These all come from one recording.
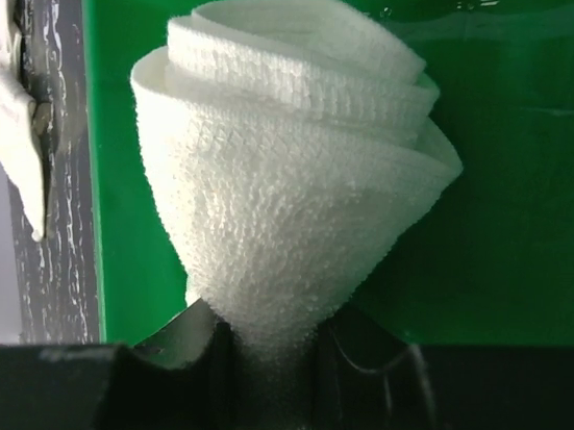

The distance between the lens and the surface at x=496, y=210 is 11.6 cm.
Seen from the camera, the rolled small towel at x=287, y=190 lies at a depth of 7.5 cm.
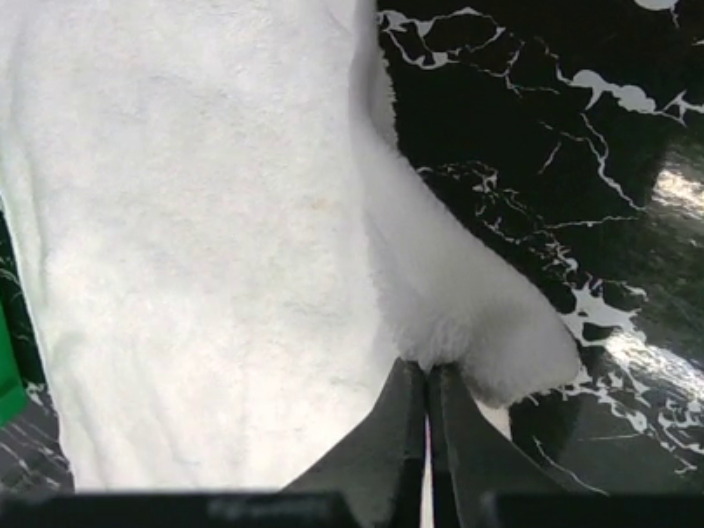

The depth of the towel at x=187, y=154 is 33.9 cm.
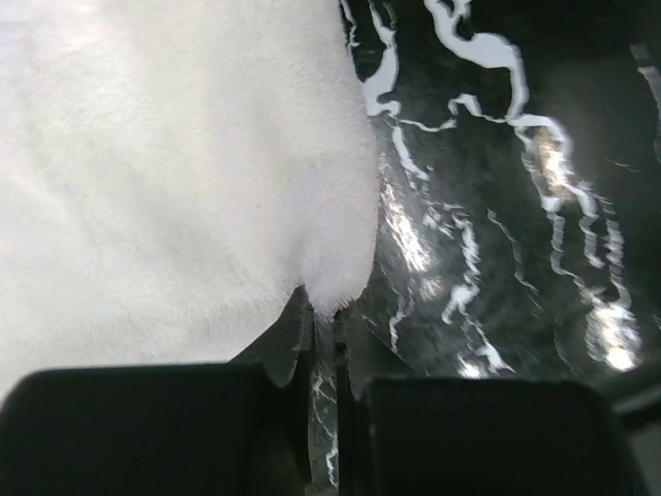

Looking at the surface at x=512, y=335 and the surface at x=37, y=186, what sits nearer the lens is the surface at x=37, y=186.
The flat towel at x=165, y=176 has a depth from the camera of 13.7 cm.
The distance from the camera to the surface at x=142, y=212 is 14.0 cm.
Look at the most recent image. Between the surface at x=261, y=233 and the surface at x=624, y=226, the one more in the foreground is the surface at x=261, y=233.
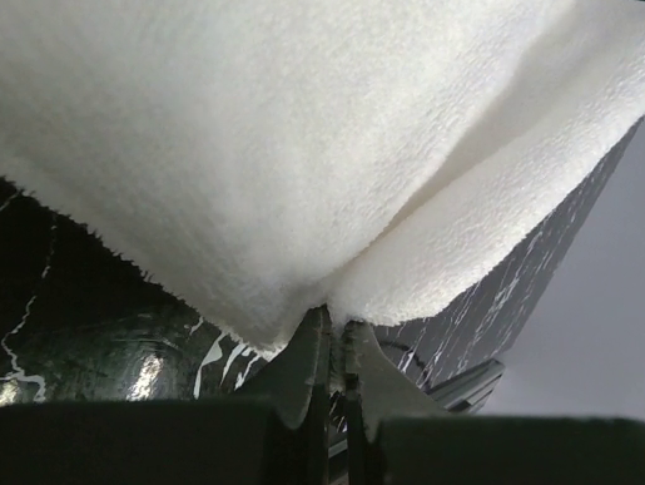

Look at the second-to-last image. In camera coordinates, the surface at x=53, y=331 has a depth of 15.8 cm.
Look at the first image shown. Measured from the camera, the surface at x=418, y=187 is 8.1 cm away.
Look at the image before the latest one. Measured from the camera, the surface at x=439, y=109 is 16.3 cm away.
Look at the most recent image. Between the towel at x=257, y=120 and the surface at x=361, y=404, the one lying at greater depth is the towel at x=257, y=120.
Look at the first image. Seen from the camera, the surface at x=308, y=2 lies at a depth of 9.1 cm.
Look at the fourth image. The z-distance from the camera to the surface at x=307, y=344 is 11.0 cm.
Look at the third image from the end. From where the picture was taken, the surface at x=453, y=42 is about 24.2 cm away.
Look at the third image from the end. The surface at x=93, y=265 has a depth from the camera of 43.5 cm.
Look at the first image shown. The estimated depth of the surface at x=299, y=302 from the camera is 8.8 cm.
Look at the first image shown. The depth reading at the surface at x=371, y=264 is 9.2 cm.
